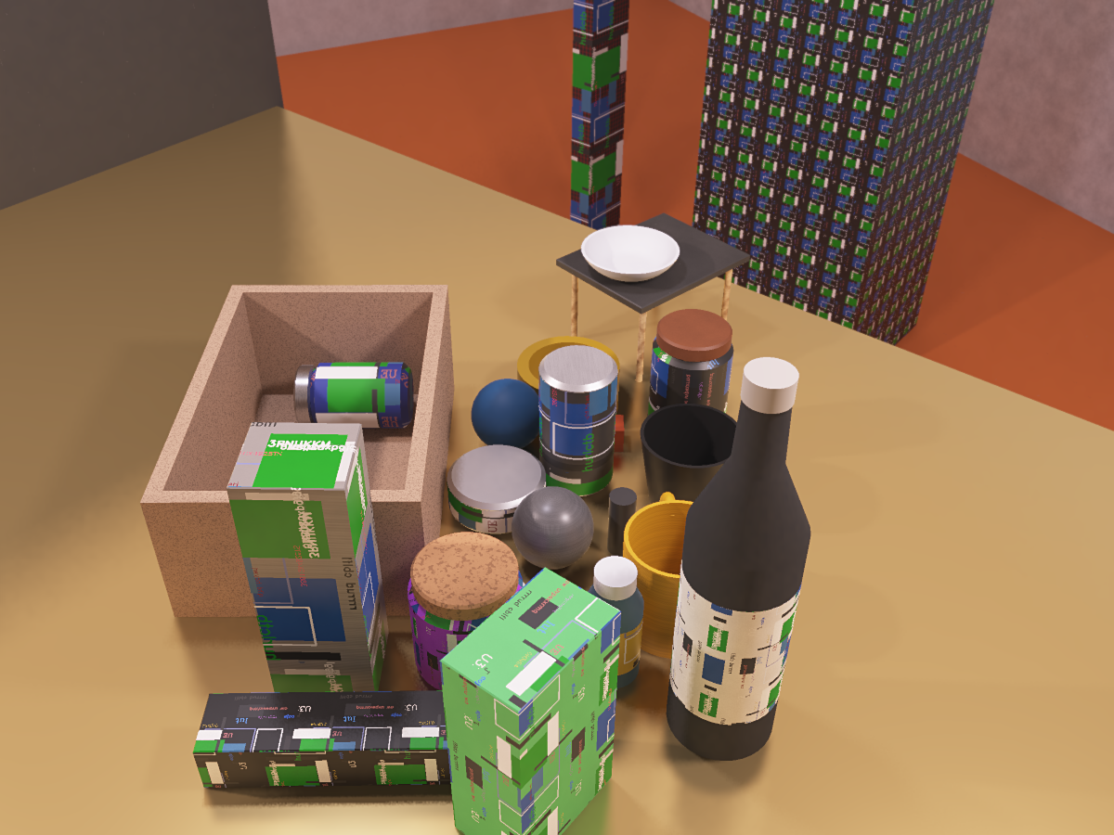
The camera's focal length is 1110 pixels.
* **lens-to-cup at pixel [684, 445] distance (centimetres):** 96.9
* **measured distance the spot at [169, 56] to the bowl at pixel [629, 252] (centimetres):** 78.1
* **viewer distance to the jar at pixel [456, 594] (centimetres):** 75.6
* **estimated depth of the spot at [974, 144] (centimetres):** 331.4
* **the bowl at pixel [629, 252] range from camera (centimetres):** 111.7
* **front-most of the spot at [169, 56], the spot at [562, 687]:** spot at [562, 687]
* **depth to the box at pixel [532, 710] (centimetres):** 60.5
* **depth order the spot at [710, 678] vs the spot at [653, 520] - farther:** spot at [653, 520]
